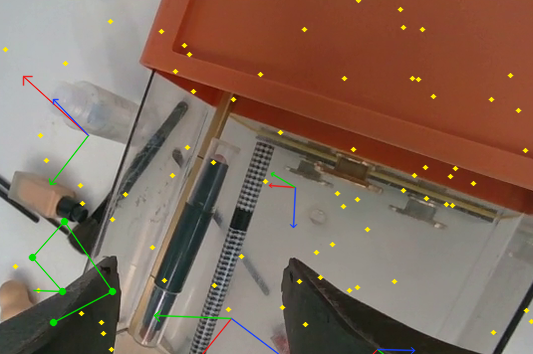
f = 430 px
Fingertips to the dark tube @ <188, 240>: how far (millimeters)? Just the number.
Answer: 79
